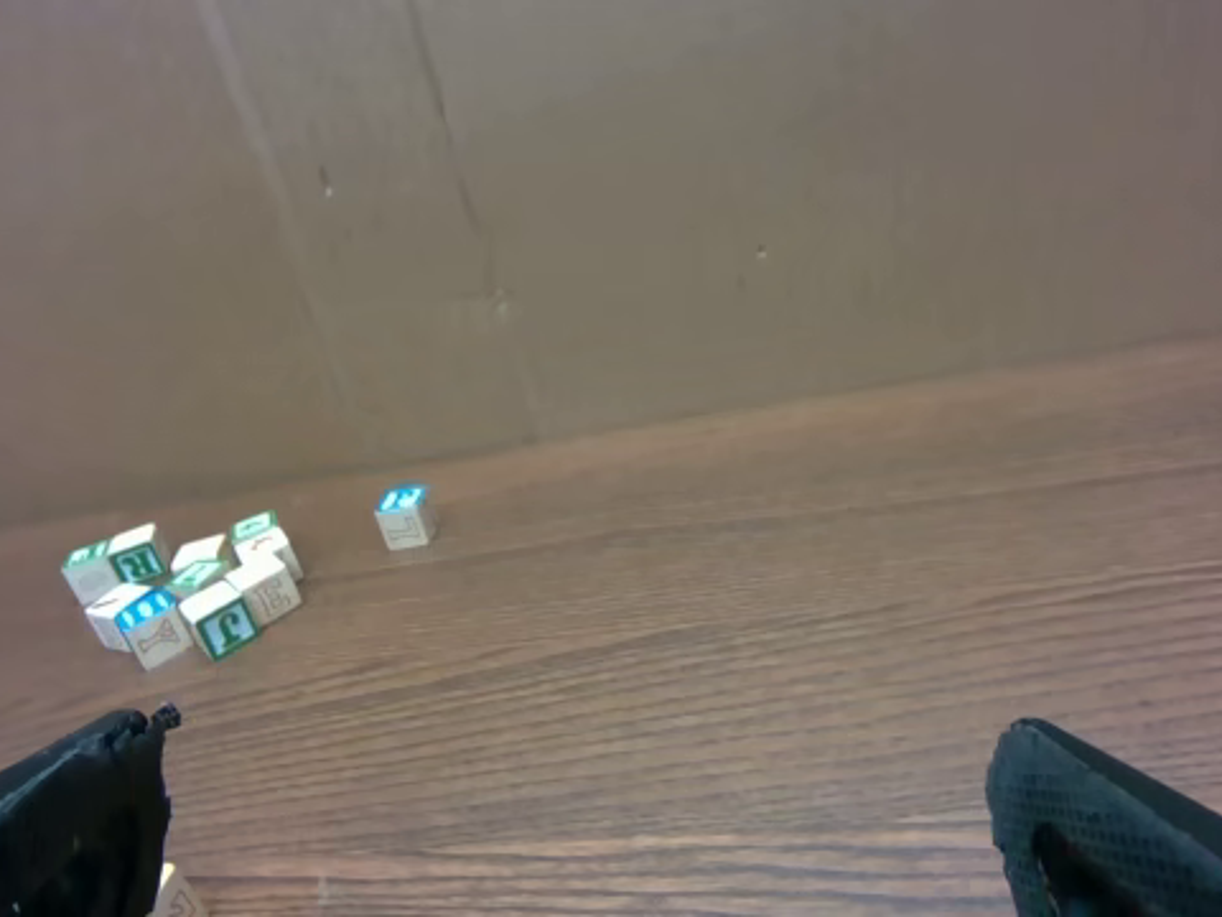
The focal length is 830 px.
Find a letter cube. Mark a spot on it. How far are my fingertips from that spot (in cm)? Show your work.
Where the fingertips would meet: at (594, 758), depth ~ 9.5 cm
Letter cube: at (222, 622), depth ~ 48.1 cm
Forward = object depth - fingertip depth = 48.1 - 9.5 = 38.6 cm
Right of the fingertips ~ -21.8 cm
Down from the fingertips ~ 6.3 cm
Distance = sqrt(forward**2 + right**2 + down**2) = sqrt(38.6**2 + (-21.8)**2 + 6.3**2) = 44.8 cm
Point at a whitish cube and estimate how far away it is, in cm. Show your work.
Position in the image: (260, 576)
Edges: (247, 561), (284, 613)
Size in pixels = sqrt((284 - 247)**2 + (613 - 561)**2) = 64 px
Physical size ~ 3.9 cm
Distance from the camera = focal length * physical size / size in pixels = 830 * 3.9 / 64 = 50.6 cm
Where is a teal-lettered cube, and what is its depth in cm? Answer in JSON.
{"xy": [136, 551], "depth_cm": 58.2}
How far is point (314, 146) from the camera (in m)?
0.582
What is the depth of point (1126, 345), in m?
0.567
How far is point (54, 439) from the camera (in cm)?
73.6
